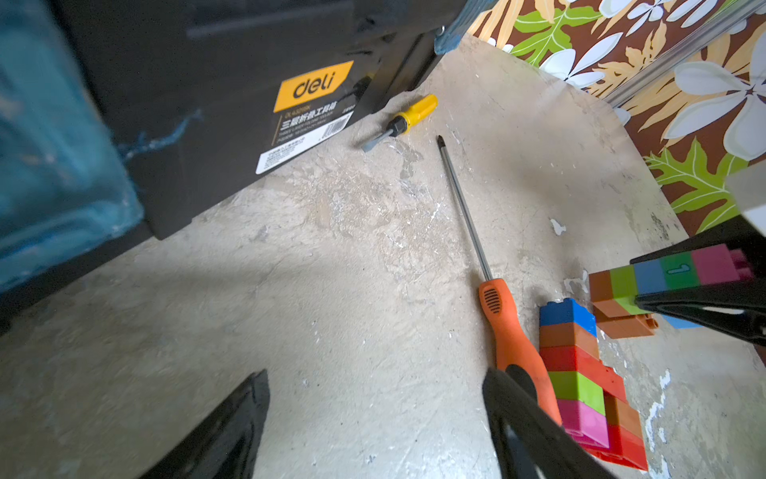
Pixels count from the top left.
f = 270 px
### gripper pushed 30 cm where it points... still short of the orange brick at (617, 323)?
nope

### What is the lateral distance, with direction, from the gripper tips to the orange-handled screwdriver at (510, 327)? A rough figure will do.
10 cm to the right

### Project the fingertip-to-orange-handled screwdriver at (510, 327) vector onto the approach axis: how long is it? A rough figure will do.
9 cm

